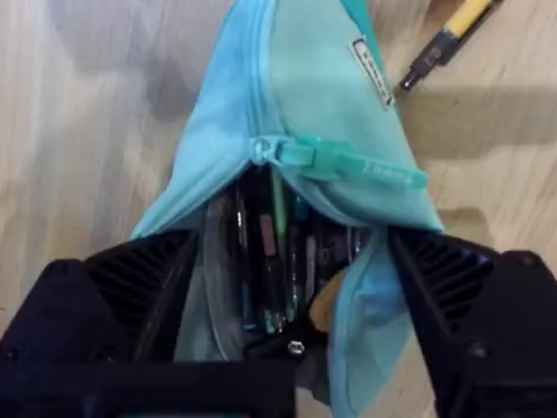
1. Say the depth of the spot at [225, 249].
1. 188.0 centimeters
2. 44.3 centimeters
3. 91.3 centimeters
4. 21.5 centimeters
4.
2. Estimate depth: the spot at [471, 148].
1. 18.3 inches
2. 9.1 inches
2.
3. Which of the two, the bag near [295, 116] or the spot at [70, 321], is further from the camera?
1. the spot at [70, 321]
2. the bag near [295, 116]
2.
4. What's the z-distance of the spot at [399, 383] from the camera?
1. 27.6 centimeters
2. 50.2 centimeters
1.
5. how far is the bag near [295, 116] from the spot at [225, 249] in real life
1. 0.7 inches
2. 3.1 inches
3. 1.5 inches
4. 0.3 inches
2.
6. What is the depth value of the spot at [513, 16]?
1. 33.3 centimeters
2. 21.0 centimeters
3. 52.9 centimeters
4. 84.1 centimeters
2.
